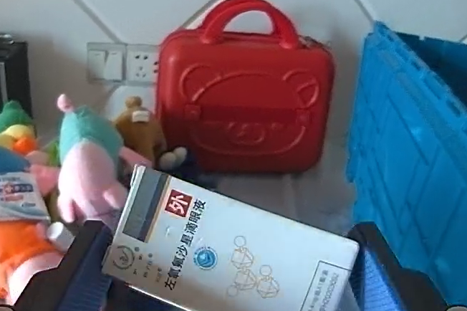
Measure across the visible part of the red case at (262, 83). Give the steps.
Physical size ≈ 28.3 cm
Endpoints: (158, 82), (332, 85)
Apparent size = √((332 - 158)² + (85 - 82)²) = 174 px
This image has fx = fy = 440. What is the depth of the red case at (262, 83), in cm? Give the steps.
Depth = focal length · physical size / apparent size = 440 · 28.3 / 174 = 71.6 cm
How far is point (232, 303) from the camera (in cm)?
9.9
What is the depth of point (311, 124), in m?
0.73
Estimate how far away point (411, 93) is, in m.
0.40
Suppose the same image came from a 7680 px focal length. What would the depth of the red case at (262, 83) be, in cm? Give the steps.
Depth = focal length · physical size / apparent size = 7680 · 28.3 / 174 = 1249.1 cm
